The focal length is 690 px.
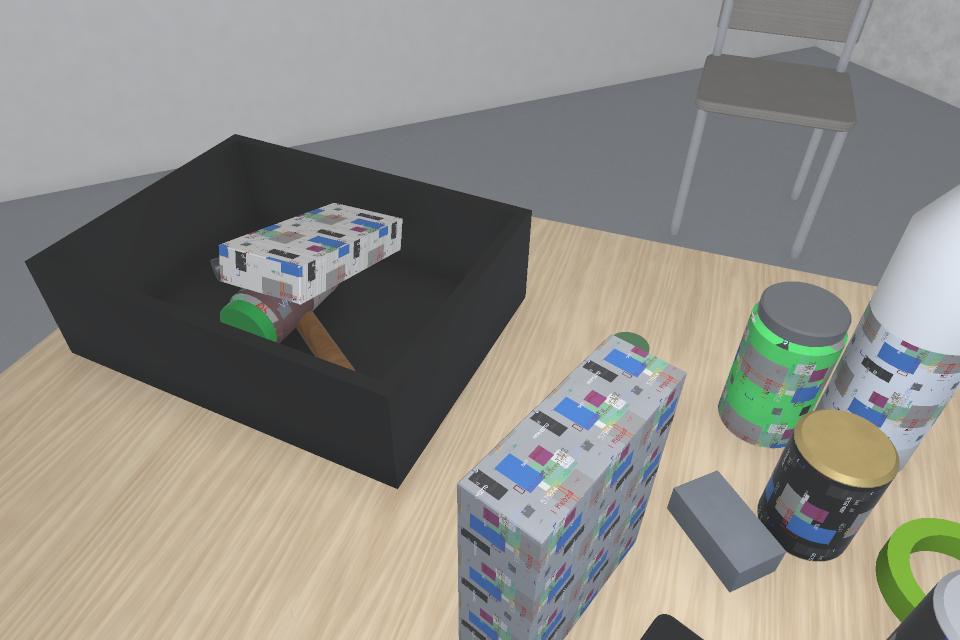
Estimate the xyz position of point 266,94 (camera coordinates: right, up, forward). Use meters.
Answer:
(-0.789, 0.833, 2.539)

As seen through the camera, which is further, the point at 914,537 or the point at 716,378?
the point at 716,378

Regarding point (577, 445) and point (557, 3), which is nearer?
point (577, 445)

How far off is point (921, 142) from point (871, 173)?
0.415 m

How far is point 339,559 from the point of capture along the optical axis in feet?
1.827

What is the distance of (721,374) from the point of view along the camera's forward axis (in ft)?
2.370

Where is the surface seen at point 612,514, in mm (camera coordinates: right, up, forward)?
(87, -128, 451)

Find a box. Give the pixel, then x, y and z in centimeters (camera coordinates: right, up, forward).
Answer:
[309, 252], at (-15.8, 6.3, 63.9)

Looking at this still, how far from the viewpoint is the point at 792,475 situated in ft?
1.731

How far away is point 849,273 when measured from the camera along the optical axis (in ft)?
6.989

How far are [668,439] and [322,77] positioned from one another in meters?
2.325

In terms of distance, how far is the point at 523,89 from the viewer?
3.013 metres

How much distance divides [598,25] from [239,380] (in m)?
2.816

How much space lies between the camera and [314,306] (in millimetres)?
756

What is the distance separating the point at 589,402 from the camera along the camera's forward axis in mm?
420

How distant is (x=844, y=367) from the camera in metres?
0.602

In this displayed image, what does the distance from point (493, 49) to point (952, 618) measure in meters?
2.753

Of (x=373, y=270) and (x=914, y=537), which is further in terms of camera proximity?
(x=373, y=270)
